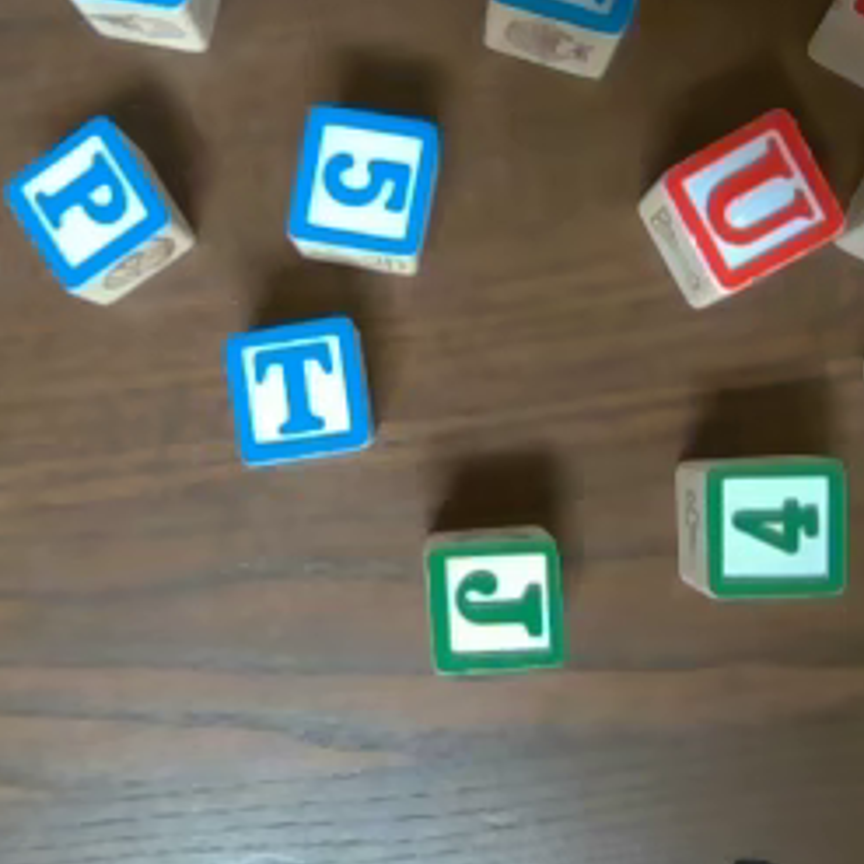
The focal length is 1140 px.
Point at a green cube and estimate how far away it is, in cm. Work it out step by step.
Pixel: (494, 568)
Edges: (490, 534), (501, 670)
Size in the image = sqrt((501 - 490)^2 + (670 - 534)^2) = 136 px
True size ≈ 3.1 cm
Depth = focal length * true size / size in the image = 1140 * 3.1 / 136 = 26.0 cm
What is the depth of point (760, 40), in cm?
26.8
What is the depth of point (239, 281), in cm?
28.8
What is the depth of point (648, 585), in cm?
28.5
